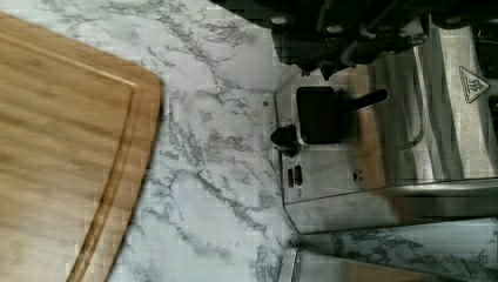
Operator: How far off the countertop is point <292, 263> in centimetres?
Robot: 6 centimeters
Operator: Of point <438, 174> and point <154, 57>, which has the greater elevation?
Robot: Point <438, 174>
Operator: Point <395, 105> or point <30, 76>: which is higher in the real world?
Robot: Point <395, 105>
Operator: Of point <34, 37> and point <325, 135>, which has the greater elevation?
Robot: Point <325, 135>
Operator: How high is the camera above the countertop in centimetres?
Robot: 34 centimeters
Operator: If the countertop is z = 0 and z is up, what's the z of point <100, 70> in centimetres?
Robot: 2 centimeters
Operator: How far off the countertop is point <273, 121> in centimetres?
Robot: 0 centimeters
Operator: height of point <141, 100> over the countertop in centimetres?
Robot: 2 centimeters
